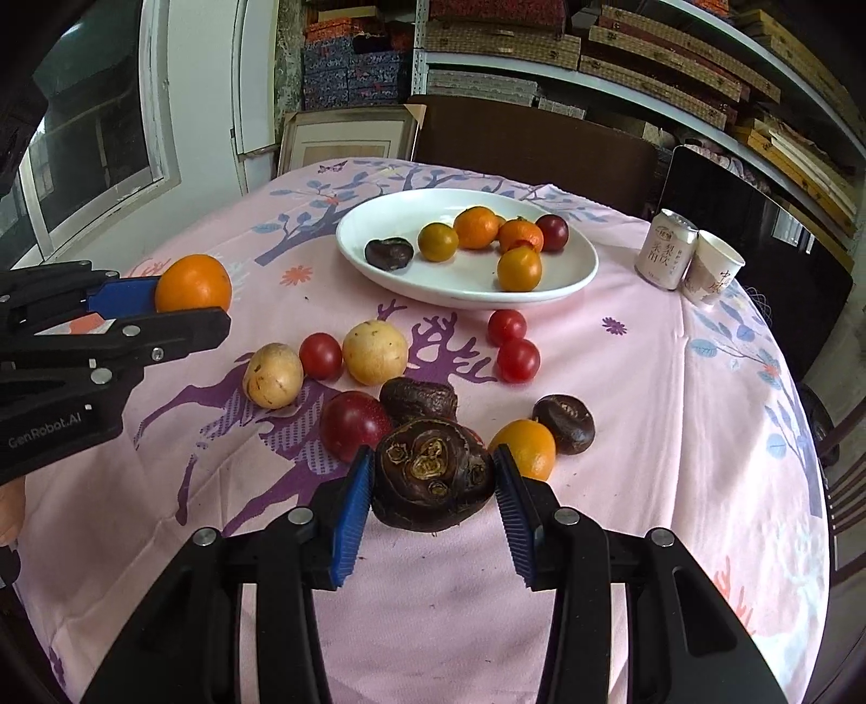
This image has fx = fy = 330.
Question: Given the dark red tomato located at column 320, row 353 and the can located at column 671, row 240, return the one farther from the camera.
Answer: It's the can.

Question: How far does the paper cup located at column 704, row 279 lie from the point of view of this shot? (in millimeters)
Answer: Looks like 293 millimeters.

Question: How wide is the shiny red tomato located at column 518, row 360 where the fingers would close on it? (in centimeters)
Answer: Maybe 2.8 centimeters.

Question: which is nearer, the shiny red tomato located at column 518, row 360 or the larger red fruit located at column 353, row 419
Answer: The larger red fruit sits closer.

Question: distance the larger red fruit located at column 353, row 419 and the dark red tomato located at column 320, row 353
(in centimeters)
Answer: Around 6.0 centimeters.

